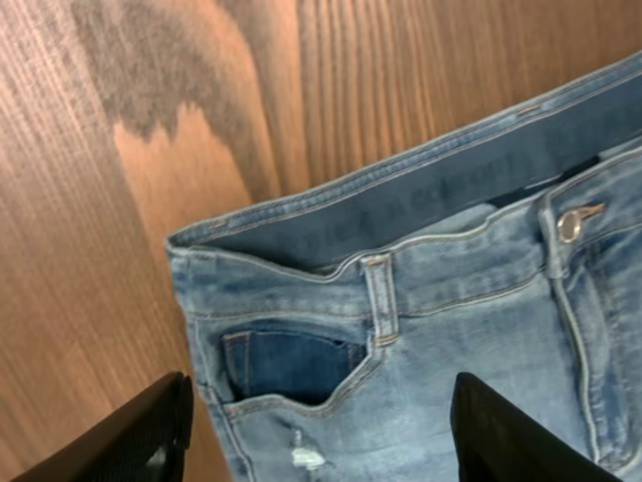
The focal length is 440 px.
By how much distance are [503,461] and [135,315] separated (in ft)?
0.679

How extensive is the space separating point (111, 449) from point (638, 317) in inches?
10.58

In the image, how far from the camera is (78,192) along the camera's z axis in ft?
0.701

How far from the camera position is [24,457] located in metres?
0.258

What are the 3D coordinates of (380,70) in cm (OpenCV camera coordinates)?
(2.8, -8.0, 20.3)

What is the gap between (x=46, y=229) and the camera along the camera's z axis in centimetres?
21.9

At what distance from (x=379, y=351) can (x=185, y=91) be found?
0.159 m

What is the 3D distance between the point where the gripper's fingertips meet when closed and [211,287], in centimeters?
13.0

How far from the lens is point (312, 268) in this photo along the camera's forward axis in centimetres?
21.6

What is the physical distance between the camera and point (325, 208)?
210 millimetres

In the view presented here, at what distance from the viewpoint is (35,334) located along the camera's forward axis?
235 mm

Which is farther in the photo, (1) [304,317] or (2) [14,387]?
(2) [14,387]

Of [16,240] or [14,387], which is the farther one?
[14,387]

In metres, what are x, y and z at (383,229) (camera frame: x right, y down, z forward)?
(0.031, -0.006, 0.214)

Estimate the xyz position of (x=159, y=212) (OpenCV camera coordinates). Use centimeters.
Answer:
(-8.1, -1.4, 21.8)

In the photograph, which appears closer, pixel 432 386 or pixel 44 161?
pixel 44 161

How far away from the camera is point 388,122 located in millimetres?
210

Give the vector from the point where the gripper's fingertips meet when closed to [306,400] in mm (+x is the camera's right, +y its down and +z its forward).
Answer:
(-7, 53, 141)

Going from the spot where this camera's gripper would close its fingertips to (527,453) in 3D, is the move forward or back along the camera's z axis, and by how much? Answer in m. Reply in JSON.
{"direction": "back", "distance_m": 0.031}

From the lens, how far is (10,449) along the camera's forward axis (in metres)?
0.257

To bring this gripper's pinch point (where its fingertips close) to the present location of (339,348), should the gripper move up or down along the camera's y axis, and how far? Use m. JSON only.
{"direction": "down", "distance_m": 0.022}

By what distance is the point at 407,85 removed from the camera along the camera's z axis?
0.205 m

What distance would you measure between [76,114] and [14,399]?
0.167 m

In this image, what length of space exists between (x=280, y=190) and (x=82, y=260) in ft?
0.357

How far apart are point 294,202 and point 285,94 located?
51 mm
